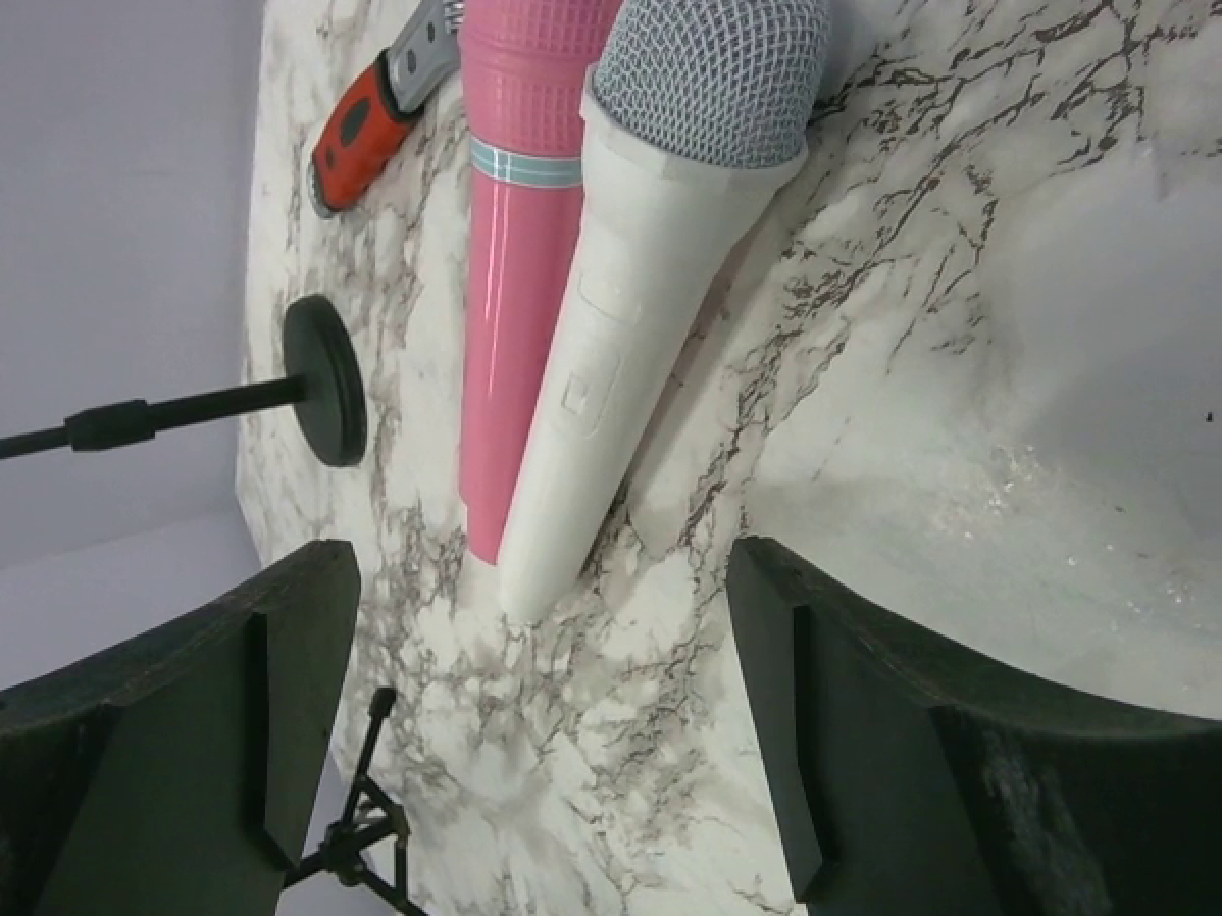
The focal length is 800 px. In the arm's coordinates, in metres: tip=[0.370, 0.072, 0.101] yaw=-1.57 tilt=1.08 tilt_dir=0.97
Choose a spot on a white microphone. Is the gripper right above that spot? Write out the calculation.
White microphone: pixel (631, 307)
Where the gripper would land: (846, 464)
Offset right in the image ≈ -0.038 m
Offset up in the image ≈ 0.036 m
Image right, in the arm's axes = (cos(yaw), sin(yaw)) = (cos(-1.57), sin(-1.57)) = (0.001, -1.000)
Image up, in the arm's axes = (-sin(yaw), cos(yaw)) = (1.000, 0.001)
Move = offset right × image right + offset up × image up = -0.038 × (0.001, -1.000) + 0.036 × (1.000, 0.001) = (0.036, 0.038) m
Goal = tip + move = (0.370, 0.072) + (0.036, 0.038) = (0.406, 0.110) m
Distance to move = √(0.036² + 0.038²) = 0.052 m
Lined up (within 0.02 m)? 0.052 ≥ 0.02, so no
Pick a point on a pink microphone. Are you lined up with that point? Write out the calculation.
Pink microphone: pixel (519, 225)
Where the gripper would land: (846, 464)
Offset right in the image ≈ -0.091 m
Offset up in the image ≈ 0.053 m
Image right, in the arm's axes = (cos(yaw), sin(yaw)) = (cos(-1.57), sin(-1.57)) = (0.001, -1.000)
Image up, in the arm's axes = (-sin(yaw), cos(yaw)) = (1.000, 0.001)
Move = offset right × image right + offset up × image up = -0.091 × (0.001, -1.000) + 0.053 × (1.000, 0.001) = (0.053, 0.091) m
Goal = tip + move = (0.370, 0.072) + (0.053, 0.091) = (0.423, 0.163) m
Distance to move = √(0.053² + 0.091²) = 0.105 m
Lined up (within 0.02 m)? 0.105 ≥ 0.02, so no
